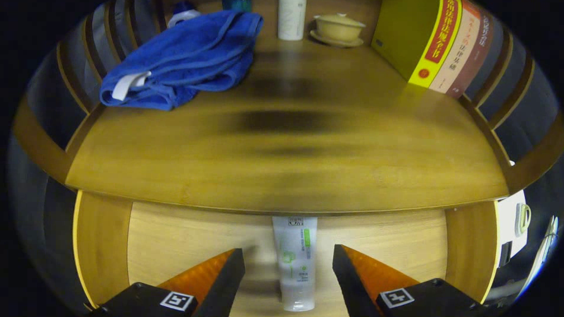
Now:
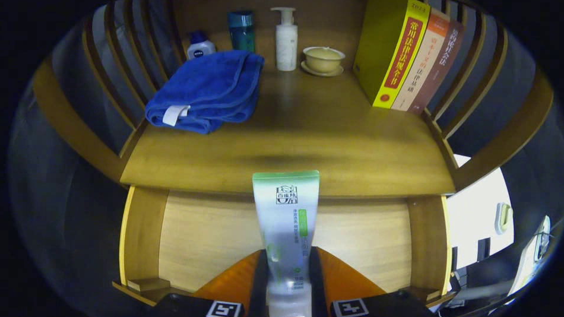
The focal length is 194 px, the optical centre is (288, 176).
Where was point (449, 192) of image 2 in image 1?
[502, 196]
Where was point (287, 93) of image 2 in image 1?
[291, 64]
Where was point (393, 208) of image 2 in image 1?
[428, 216]
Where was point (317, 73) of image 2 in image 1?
[332, 41]
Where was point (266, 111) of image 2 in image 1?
[263, 78]
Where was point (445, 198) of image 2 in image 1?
[497, 203]
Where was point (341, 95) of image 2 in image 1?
[366, 66]
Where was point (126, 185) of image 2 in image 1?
[73, 189]
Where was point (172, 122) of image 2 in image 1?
[122, 95]
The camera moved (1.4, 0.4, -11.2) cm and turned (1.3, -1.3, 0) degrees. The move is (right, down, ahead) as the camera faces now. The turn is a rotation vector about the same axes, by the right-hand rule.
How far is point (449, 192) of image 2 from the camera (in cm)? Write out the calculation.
Match in image 1: (502, 196)
Lens distortion: too large to triangulate
Depth by eye ≈ 23.0 cm
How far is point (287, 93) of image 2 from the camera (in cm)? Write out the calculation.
Match in image 1: (291, 64)
Lens distortion: too large to triangulate
Depth by eye ≈ 32.6 cm
